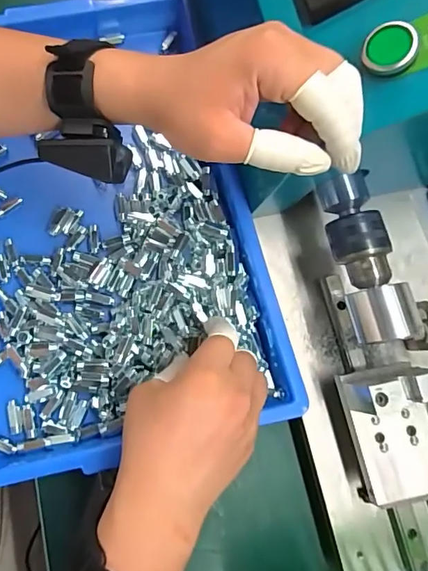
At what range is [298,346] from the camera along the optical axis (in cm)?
42.3

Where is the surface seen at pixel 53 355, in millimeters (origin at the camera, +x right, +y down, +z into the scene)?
(-143, 60, 381)

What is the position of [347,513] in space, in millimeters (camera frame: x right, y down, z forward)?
(99, 181, 417)

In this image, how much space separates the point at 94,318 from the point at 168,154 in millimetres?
177

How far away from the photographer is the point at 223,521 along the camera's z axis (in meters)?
0.42

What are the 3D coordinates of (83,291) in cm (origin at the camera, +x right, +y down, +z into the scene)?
(-12.5, 0.4, 40.6)

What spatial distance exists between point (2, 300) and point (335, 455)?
0.32 m

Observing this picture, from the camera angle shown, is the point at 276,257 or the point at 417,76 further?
the point at 276,257

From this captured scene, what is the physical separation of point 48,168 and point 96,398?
224 mm

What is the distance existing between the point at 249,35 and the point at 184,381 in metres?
0.22

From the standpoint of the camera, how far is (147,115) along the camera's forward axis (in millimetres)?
274

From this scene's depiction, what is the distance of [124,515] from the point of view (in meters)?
0.29

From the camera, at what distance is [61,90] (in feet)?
0.91

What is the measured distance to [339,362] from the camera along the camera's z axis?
16.98 inches

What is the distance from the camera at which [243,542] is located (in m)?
0.42

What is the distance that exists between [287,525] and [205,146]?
0.34m

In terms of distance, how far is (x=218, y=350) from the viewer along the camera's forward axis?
33.4cm

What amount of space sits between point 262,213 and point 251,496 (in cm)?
25.3

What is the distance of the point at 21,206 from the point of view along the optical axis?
0.41m
